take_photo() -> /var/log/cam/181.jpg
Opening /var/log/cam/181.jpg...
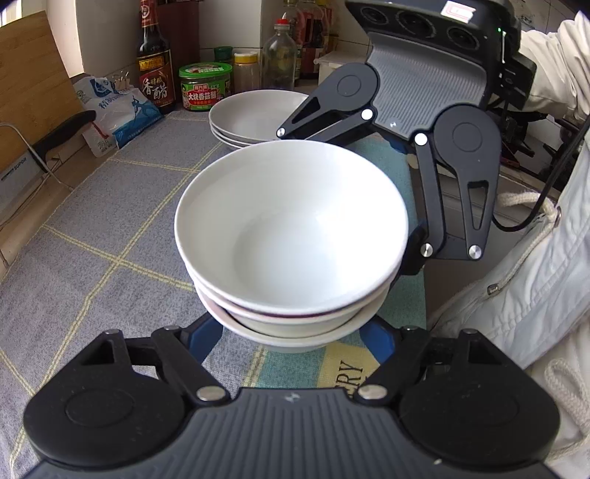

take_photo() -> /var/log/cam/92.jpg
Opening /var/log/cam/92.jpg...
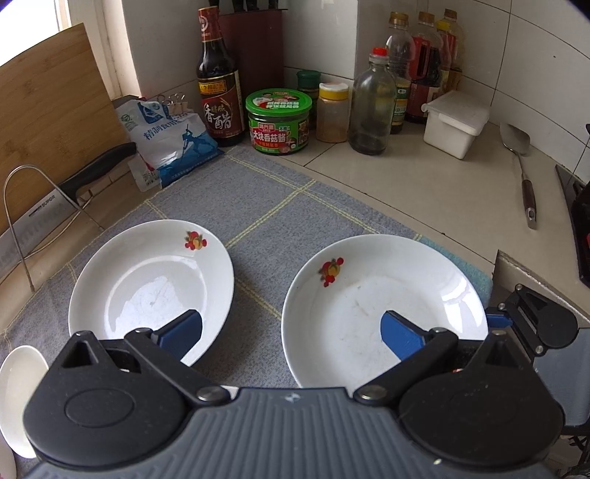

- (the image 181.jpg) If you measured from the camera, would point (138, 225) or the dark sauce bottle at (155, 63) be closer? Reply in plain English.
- That's point (138, 225).
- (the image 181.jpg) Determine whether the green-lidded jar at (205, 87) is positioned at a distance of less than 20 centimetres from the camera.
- no
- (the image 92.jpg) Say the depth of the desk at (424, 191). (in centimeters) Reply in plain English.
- 35.7 centimetres, roughly.
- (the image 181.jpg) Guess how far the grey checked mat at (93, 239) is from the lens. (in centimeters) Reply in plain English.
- Roughly 23.5 centimetres.
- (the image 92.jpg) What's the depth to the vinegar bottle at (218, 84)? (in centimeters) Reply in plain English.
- I'd estimate 35.4 centimetres.
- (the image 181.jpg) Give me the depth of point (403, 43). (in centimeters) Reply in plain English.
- Somewhere near 12.1 centimetres.
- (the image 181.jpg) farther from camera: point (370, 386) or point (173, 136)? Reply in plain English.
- The farther one is point (173, 136).
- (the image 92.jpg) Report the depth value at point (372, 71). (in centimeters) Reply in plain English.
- Approximately 32.4 centimetres.
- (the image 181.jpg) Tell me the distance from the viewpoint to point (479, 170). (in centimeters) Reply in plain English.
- I'd estimate 11.6 centimetres.
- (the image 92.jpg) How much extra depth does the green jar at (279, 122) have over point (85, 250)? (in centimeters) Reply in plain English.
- Depth difference is 7.2 centimetres.
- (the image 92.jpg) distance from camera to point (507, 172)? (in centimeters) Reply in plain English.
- Around 41.0 centimetres.
